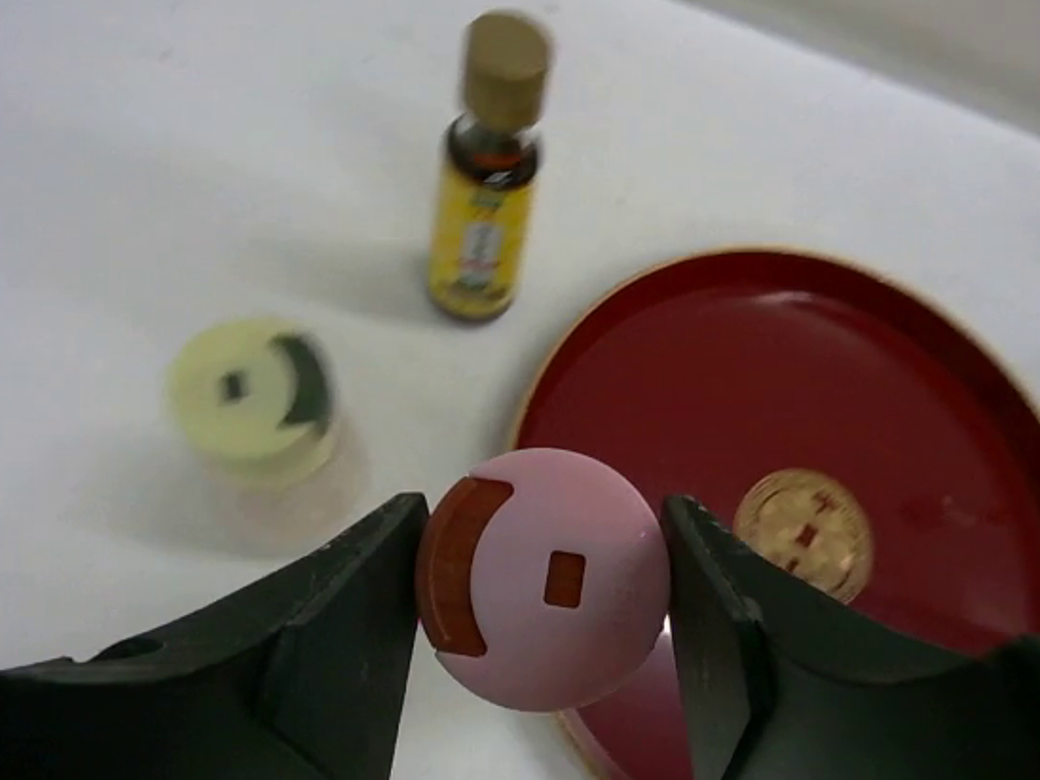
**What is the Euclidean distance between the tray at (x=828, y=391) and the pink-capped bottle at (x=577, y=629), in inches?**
Close to 11.7 in.

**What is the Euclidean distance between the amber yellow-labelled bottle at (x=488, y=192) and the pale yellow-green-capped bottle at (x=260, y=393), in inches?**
Close to 4.4 in.

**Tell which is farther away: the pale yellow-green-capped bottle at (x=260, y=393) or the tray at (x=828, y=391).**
It's the tray.

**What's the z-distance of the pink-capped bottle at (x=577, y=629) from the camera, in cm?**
Roughly 13.1 cm from the viewpoint.

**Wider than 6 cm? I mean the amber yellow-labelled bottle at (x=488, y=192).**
no

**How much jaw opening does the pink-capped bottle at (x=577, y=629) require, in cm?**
Looks like 4.5 cm.

